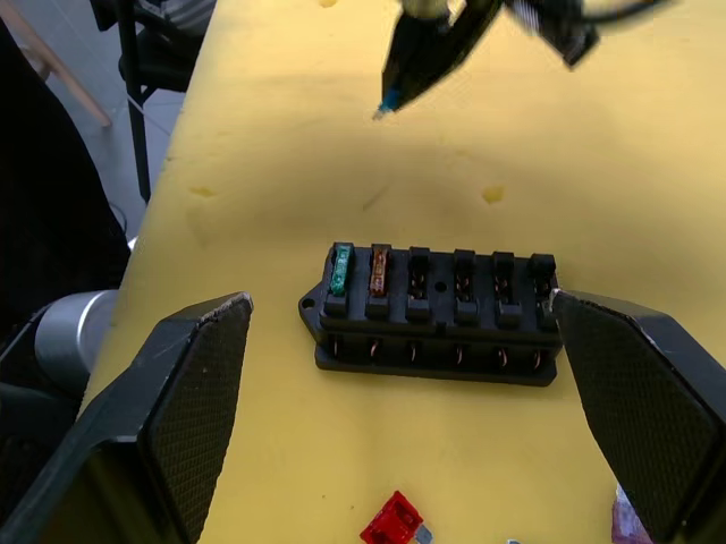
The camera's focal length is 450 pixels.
**Question:** Nearer to camera: the red fuse at (393,524), or the green fuse at (342,269)?
**Answer:** red fuse

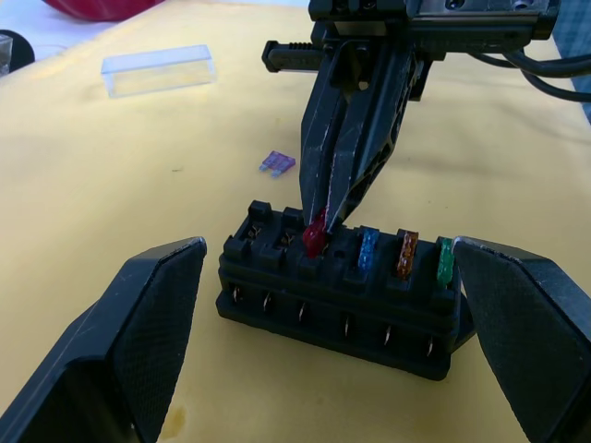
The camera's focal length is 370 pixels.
**Question:** Nearer to camera: the purple fuse at (278,164), or the spot at (150,280)?
**Answer:** spot at (150,280)

